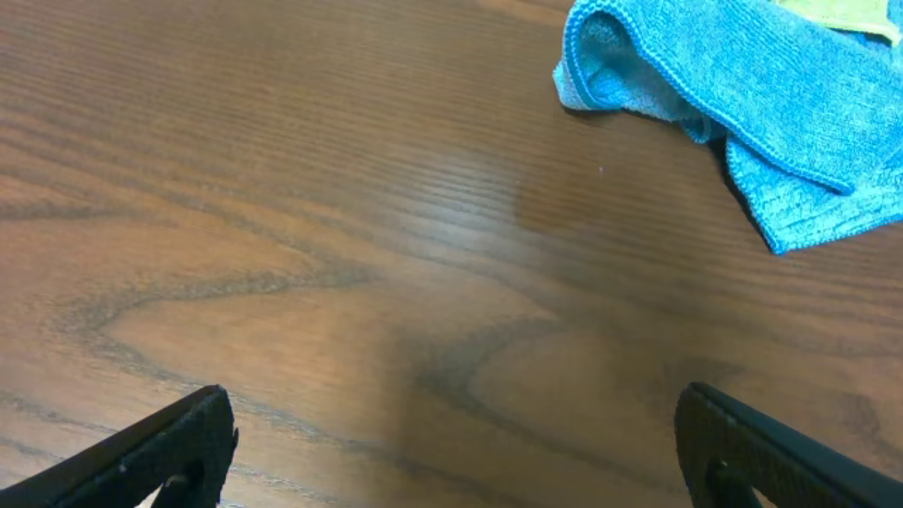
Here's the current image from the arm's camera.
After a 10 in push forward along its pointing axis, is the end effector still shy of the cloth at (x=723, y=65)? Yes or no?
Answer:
No
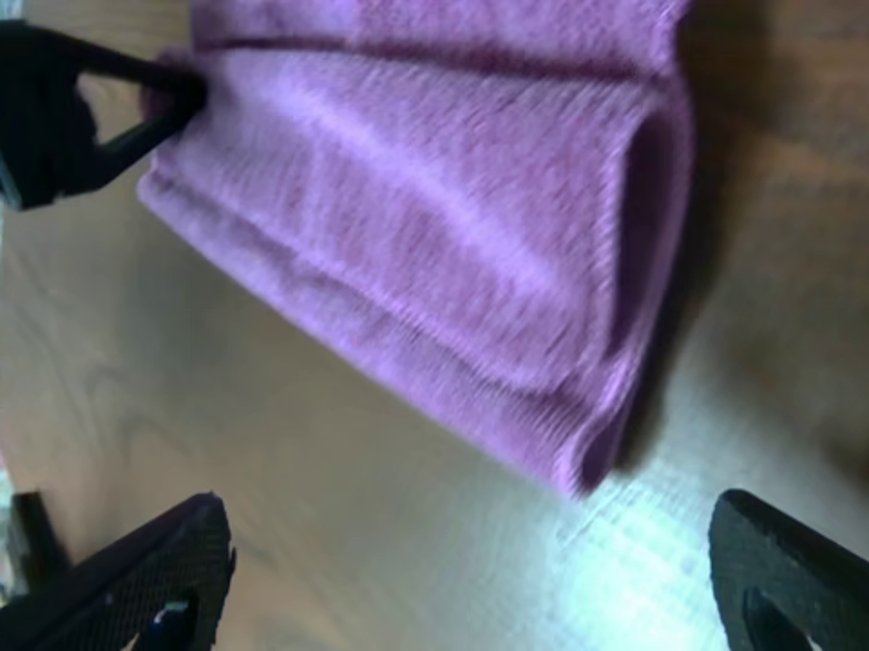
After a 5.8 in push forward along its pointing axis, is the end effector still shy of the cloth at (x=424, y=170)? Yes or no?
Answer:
No
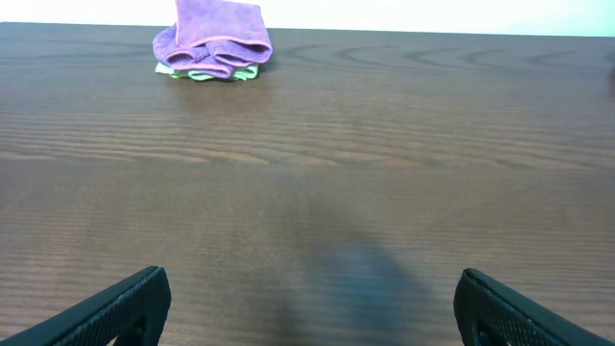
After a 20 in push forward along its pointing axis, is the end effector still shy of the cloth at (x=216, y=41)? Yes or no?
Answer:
No
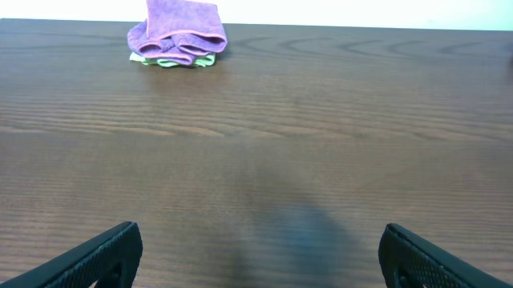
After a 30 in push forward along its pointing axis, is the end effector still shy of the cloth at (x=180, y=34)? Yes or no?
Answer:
No
